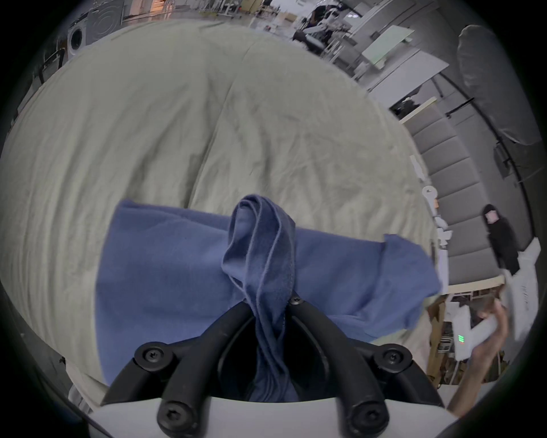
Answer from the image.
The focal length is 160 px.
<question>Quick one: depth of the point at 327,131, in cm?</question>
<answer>The point at 327,131 lies at roughly 24.4 centimeters from the camera.</answer>
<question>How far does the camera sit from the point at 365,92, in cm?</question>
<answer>The range from the camera to the point at 365,92 is 57.0 centimeters.</answer>
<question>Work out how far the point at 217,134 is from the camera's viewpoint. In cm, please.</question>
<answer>The point at 217,134 appears at a camera distance of 15.1 centimeters.</answer>
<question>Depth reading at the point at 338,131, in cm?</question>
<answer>Along the camera's viewing axis, the point at 338,131 is 26.3 centimeters out.</answer>
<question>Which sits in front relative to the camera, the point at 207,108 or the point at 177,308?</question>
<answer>Of the point at 177,308 and the point at 207,108, the one nearer the lens is the point at 177,308.</answer>
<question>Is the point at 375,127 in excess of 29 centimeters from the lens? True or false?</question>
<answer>true</answer>
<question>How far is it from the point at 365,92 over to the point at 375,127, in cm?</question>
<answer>From the point at 365,92 to the point at 375,127 it is 40.3 centimeters.</answer>
